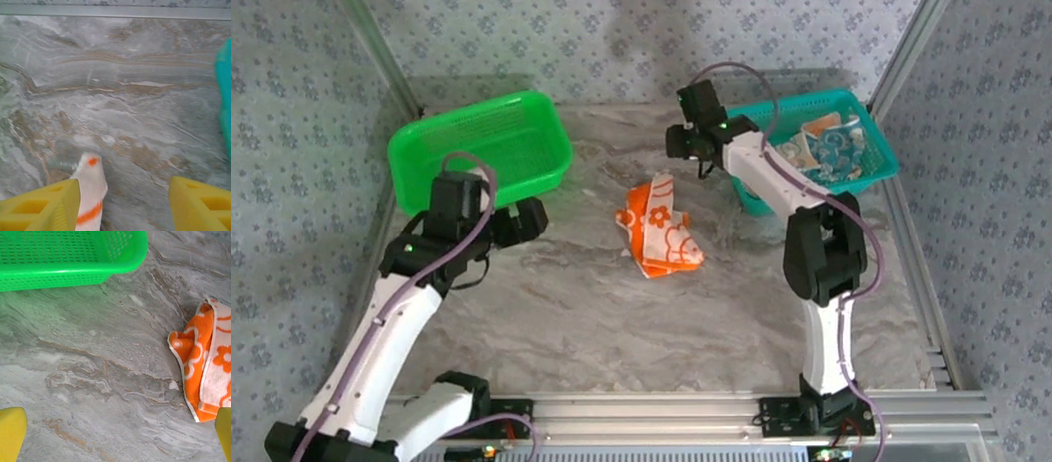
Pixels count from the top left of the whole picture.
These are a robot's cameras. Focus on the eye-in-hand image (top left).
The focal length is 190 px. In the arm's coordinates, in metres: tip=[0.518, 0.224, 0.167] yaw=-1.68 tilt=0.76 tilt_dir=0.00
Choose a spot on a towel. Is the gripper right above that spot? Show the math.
Towel: at (90, 190)
Spot straight below the gripper: (137, 180)
Offset right in the picture: about -0.044 m
Offset up in the picture: about -0.007 m
Picture right, in the arm's axes = (cos(yaw), sin(yaw)) = (cos(-1.68), sin(-1.68)) = (-0.109, -0.994)
Picture up, in the arm's axes = (-sin(yaw), cos(yaw)) = (0.994, -0.109)
Move = offset right * picture right + offset up * picture up = -0.044 * (-0.109, -0.994) + (-0.007) * (0.994, -0.109) = (-0.002, 0.044) m
Target = tip + move = (0.518, 0.224) + (-0.002, 0.044) = (0.516, 0.268) m
Distance to move = sqrt((-0.002)^2 + 0.044^2) = 0.044 m
Lined up (within 0.02 m)? 0.044 >= 0.02, so no
